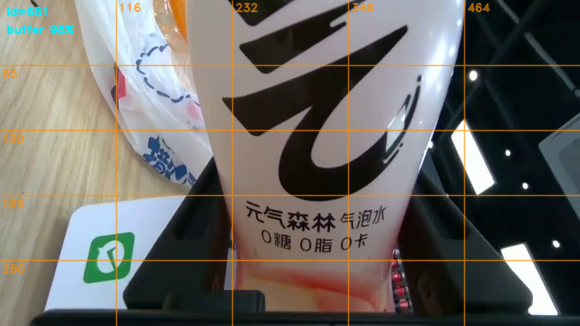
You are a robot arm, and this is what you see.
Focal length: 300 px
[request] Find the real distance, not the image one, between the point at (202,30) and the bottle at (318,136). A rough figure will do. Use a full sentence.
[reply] A straight line from the point at (202,30) to the bottle at (318,136) would be 3 cm long.
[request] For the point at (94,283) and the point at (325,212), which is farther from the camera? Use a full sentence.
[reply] Of the pair the point at (94,283) and the point at (325,212), the one farther out is the point at (94,283).
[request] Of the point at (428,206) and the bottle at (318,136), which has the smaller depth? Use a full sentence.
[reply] Measured from the camera, the closer of the point at (428,206) and the bottle at (318,136) is the bottle at (318,136).
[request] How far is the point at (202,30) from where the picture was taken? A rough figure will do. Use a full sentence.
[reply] The photo places the point at (202,30) at a depth of 6 cm.
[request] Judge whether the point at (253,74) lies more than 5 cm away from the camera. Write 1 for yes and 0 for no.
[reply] 1
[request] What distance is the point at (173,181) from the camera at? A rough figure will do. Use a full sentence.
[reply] In this image, the depth of the point at (173,181) is roughly 23 cm.
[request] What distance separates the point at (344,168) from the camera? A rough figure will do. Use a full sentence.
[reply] Looking through the camera, the point at (344,168) is about 7 cm away.
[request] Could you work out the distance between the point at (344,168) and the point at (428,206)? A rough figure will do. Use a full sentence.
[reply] The point at (344,168) and the point at (428,206) sit about 4 cm from each other.
